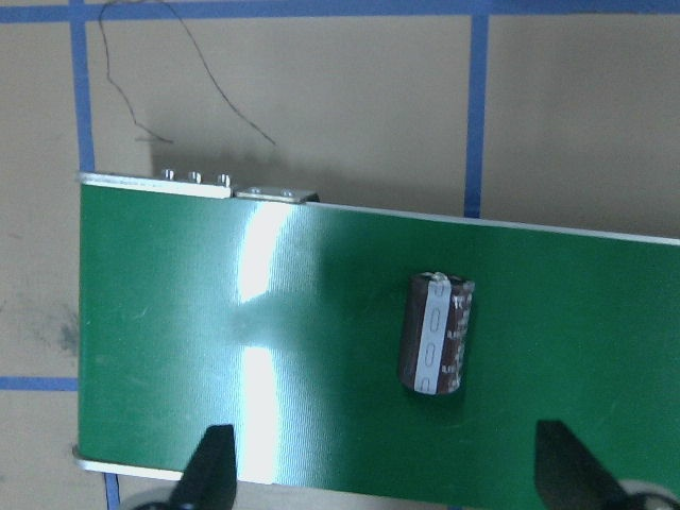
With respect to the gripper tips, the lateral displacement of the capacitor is 33 mm to the right.
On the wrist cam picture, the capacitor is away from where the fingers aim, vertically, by 31 mm up.
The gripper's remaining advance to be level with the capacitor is 70 mm.
